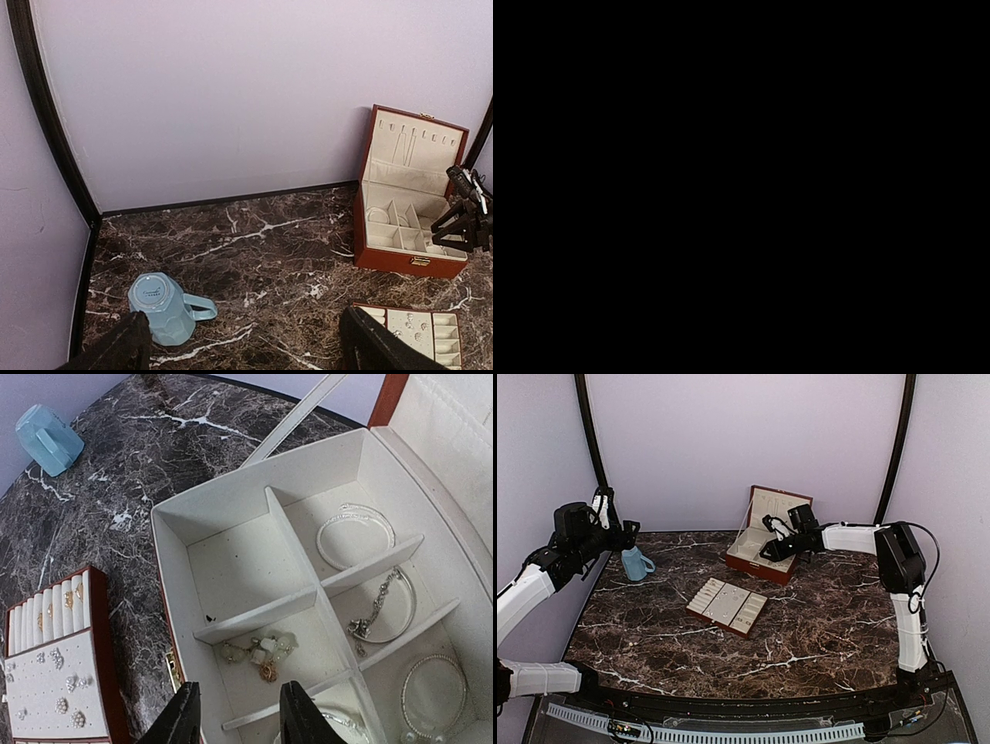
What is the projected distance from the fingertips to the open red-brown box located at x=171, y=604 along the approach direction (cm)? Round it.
Approx. 5 centimeters
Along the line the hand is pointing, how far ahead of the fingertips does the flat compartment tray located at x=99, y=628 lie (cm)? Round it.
Approx. 9 centimeters
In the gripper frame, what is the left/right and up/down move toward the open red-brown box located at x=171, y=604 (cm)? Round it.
Left 4 centimeters and up 0 centimeters
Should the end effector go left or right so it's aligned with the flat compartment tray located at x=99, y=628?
Left
